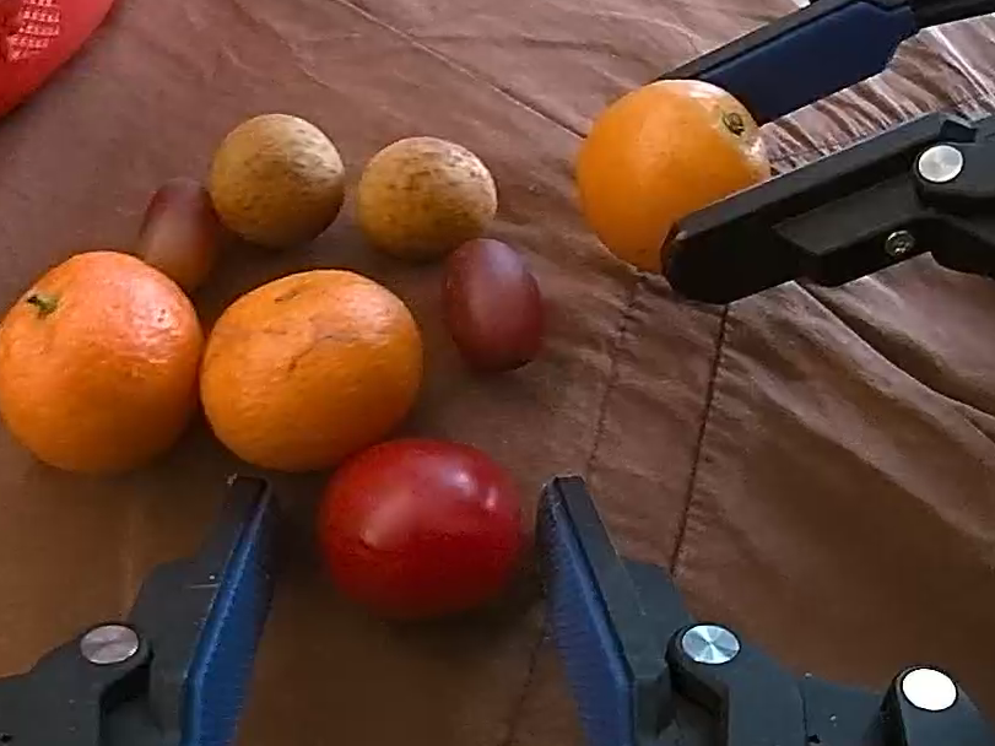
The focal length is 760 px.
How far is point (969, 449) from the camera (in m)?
0.127
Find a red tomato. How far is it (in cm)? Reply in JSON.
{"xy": [420, 526], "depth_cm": 10.3}
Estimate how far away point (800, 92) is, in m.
0.135
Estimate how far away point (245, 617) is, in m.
0.094
